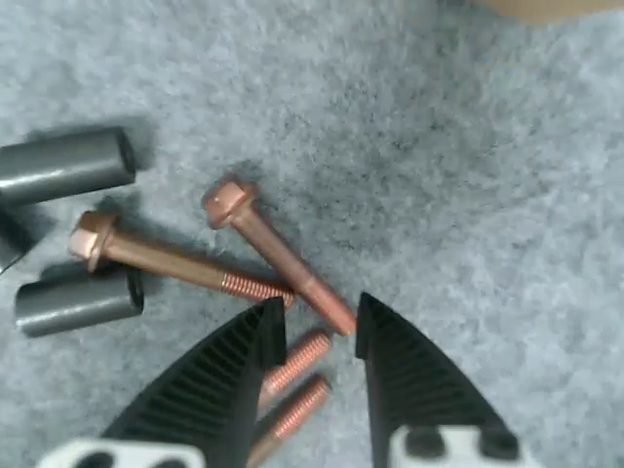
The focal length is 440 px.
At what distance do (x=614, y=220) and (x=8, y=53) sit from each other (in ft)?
0.758

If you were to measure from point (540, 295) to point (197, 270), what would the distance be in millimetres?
143

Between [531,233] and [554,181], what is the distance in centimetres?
2.2

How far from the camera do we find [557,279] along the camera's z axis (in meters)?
0.189

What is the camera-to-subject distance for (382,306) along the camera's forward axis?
123 mm

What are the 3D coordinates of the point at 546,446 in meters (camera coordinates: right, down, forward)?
(0.114, 0.102, 0.212)

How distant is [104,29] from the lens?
133 millimetres

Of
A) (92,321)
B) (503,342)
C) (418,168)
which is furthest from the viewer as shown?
(503,342)

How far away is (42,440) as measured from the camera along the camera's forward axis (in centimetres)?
16.2

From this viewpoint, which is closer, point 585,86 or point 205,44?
point 205,44

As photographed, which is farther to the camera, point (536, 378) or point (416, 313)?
point (536, 378)

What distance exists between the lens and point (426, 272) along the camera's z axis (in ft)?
0.576

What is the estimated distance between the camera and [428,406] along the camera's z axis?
0.275 ft

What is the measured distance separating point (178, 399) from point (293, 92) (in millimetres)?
103

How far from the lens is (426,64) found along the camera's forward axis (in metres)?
0.155

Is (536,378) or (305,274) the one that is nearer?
(305,274)

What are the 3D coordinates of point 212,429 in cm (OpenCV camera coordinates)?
(-1.8, 3.6, 8.2)

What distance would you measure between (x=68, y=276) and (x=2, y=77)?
6.3 cm

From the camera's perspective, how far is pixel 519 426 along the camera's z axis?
0.675ft

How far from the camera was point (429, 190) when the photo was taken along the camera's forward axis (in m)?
0.167

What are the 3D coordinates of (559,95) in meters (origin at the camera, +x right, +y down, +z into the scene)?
(0.095, -0.053, 0.168)

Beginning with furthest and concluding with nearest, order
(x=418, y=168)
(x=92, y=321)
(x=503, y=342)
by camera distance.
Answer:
(x=503, y=342), (x=418, y=168), (x=92, y=321)

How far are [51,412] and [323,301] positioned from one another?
107 millimetres
